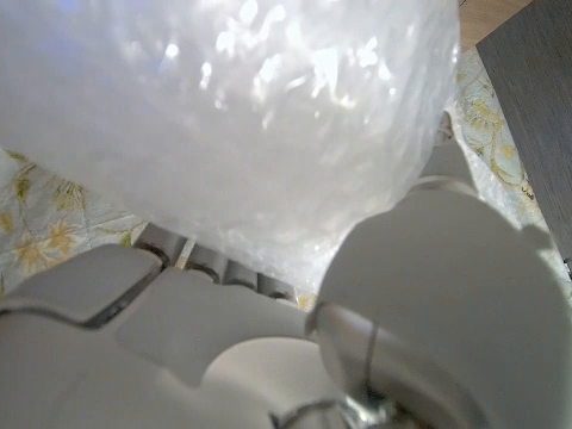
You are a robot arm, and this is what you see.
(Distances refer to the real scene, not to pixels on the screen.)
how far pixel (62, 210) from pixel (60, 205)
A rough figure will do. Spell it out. one centimetre
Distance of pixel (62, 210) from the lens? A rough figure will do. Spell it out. forty-one centimetres
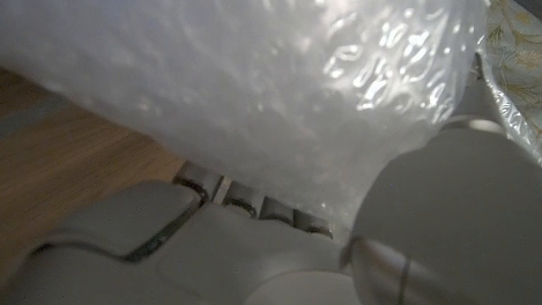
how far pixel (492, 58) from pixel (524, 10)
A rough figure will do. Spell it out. twenty-one centimetres
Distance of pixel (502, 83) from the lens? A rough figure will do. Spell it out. fifty-nine centimetres
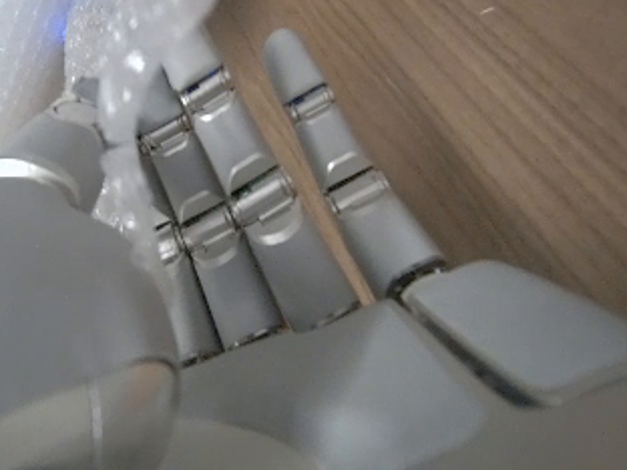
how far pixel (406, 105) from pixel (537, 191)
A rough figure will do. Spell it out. seven centimetres
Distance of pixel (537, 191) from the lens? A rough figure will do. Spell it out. twenty centimetres
